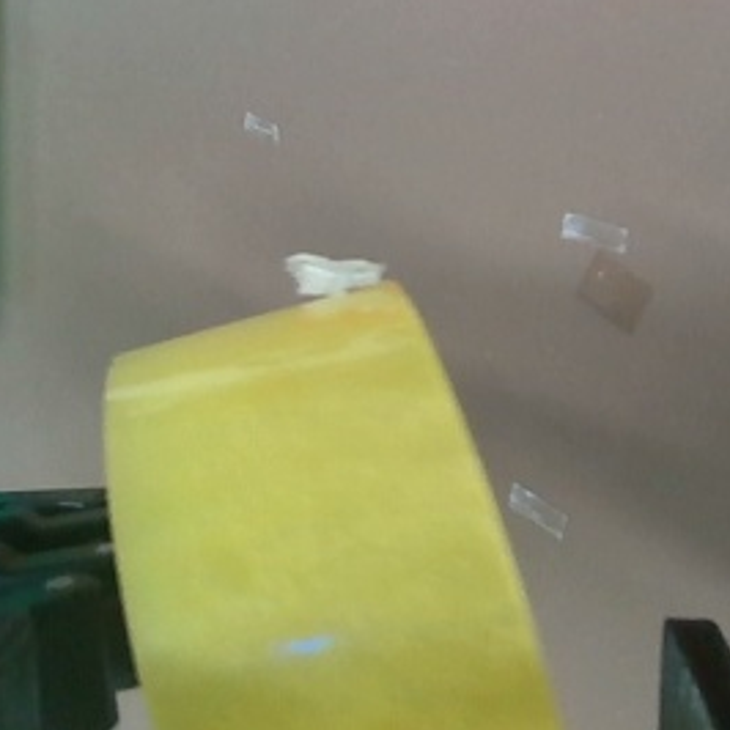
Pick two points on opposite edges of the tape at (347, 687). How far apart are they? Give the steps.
True size ≈ 6.6 cm
Edges: (144, 685), (518, 585)
Size in the image = sqrt((518 - 144)^2 + (685 - 585)^2) = 387 px
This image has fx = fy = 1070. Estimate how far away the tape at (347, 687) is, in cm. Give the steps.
Distance = focal length * true size / size in the image = 1070 * 6.6 / 387 = 18.2 cm
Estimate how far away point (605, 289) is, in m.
0.435
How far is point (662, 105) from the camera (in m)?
0.405
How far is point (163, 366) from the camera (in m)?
0.220
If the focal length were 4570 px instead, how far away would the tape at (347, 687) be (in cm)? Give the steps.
Distance = focal length * true size / size in the image = 4570 * 6.6 / 387 = 77.9 cm
